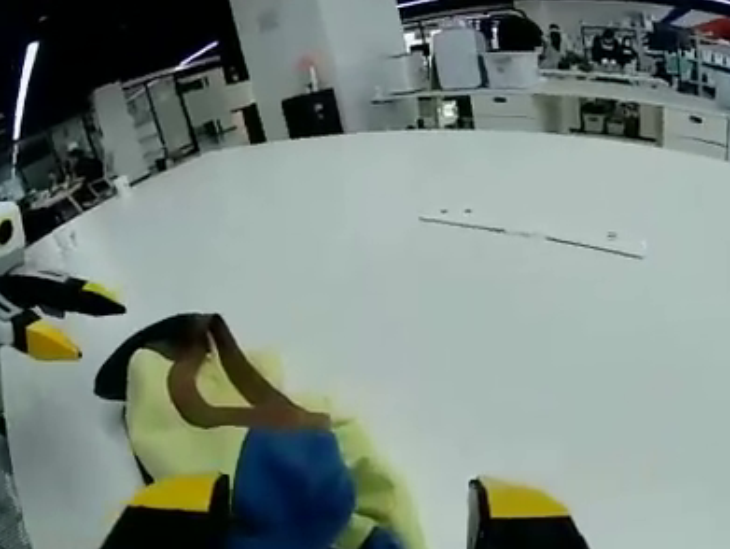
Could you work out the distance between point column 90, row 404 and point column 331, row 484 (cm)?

30.6

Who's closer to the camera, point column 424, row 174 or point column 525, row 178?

point column 525, row 178

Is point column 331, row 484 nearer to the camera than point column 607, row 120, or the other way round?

point column 331, row 484

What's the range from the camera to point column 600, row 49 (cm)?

414.0

